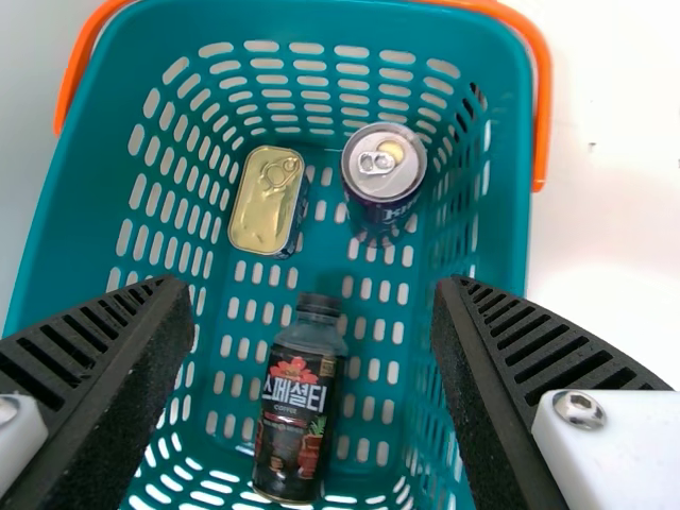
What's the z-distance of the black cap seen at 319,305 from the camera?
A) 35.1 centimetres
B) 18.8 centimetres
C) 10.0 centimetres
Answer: A)
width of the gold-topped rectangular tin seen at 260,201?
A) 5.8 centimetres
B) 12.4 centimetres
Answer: A)
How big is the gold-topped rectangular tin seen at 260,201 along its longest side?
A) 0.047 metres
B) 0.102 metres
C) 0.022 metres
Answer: B)
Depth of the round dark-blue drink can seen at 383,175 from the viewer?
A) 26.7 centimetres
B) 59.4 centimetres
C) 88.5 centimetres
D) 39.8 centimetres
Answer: A)
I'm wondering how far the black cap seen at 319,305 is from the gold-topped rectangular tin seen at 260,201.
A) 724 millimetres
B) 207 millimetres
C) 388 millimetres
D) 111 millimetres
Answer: D)
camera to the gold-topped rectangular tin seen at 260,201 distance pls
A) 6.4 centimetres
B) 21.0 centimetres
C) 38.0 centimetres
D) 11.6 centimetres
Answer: C)
